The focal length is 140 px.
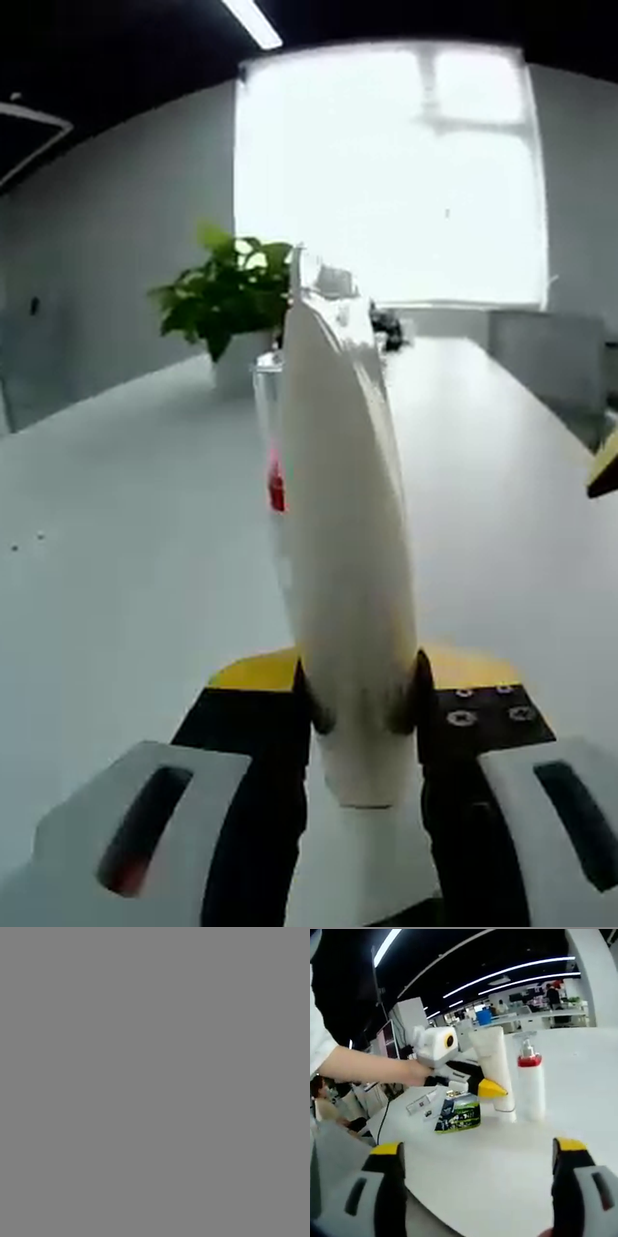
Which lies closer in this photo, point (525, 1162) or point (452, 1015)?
point (525, 1162)

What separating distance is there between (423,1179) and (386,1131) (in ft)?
0.863

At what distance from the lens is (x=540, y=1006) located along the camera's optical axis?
369.5 cm

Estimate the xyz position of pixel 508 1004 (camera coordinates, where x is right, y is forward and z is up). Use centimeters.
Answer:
(171.8, 480.7, 319.9)

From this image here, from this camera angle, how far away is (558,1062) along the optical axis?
39.5cm

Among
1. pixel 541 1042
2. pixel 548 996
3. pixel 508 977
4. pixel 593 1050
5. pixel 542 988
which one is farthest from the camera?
pixel 508 977

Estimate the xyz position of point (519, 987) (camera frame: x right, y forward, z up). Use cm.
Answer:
(214.9, 436.9, 389.0)

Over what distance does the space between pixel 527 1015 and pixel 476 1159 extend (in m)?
2.931

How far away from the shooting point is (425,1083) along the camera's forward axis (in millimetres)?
279

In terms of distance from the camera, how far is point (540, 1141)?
0.195 metres

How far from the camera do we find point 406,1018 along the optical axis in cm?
415.5

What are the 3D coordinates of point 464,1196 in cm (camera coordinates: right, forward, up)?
(-0.5, 15.8, -16.9)

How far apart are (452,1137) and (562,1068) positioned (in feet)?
1.227

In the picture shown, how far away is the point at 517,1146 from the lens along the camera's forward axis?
0.208 m

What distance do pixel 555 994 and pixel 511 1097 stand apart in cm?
421.6

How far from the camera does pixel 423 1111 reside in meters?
0.429

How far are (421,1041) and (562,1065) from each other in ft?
1.373

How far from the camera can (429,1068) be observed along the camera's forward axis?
26.0cm

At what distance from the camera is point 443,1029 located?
23.4 cm

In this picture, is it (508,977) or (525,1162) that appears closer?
(525,1162)

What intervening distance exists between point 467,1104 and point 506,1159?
0.658 ft

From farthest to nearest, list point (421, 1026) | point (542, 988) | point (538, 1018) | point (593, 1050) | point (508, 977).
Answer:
point (508, 977), point (542, 988), point (538, 1018), point (593, 1050), point (421, 1026)
